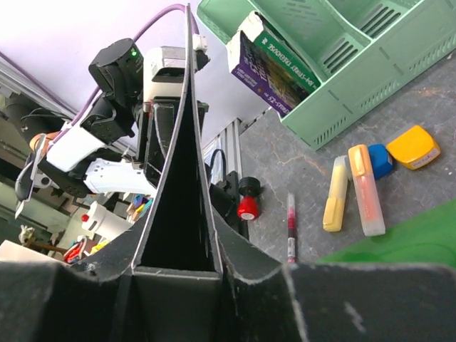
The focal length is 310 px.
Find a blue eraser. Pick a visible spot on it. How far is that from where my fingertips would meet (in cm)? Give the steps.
Where the fingertips would meet: pixel (180, 206), depth ≈ 15.0 cm
Blue eraser: pixel (381, 159), depth ≈ 38.8 cm
Forward = object depth - fingertip depth = 38.8 - 15.0 = 23.8 cm
Right of the fingertips ≈ 25.3 cm
Down from the fingertips ≈ -3.2 cm
Total distance = sqrt(forward^2 + right^2 + down^2) = sqrt(23.8^2 + 25.3^2 + (-3.2)^2) = 34.9 cm
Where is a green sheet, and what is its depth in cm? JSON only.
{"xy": [442, 236], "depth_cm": 30.6}
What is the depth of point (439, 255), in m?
0.300
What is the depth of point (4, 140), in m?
4.662
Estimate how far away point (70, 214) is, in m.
5.142
